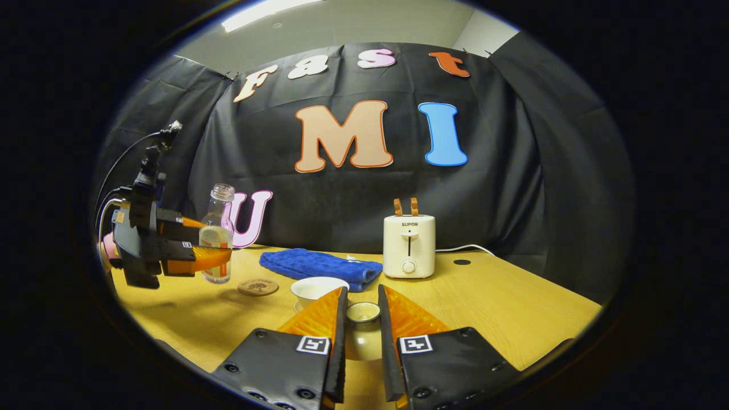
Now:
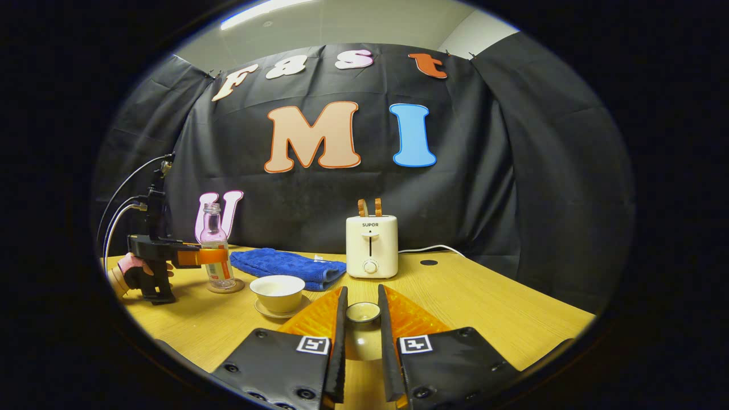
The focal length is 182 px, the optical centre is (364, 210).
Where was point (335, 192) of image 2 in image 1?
[367, 191]
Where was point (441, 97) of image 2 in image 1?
[466, 96]
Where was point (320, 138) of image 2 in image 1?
[351, 137]
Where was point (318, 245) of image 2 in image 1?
[350, 245]
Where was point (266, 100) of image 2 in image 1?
[291, 100]
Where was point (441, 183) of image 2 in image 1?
[473, 182]
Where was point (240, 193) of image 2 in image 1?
[269, 194]
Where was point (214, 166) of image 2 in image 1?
[241, 166]
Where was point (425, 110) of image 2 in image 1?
[453, 109]
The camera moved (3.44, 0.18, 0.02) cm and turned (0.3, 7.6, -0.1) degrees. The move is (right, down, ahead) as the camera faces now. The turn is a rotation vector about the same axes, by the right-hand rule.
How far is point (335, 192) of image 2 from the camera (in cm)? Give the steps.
In image 1: (367, 191)
Lens distortion: small
Corrected for the turn = (367, 191) rotated by (-0.3, -7.6, 0.1) degrees = (343, 192)
Shift in x = 343 - 335 = 8 px, too small to triangulate
Estimated depth ≈ 67.4 cm
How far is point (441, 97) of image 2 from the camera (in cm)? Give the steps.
In image 1: (466, 96)
Lens distortion: too large to triangulate
Estimated depth ≈ 63.5 cm
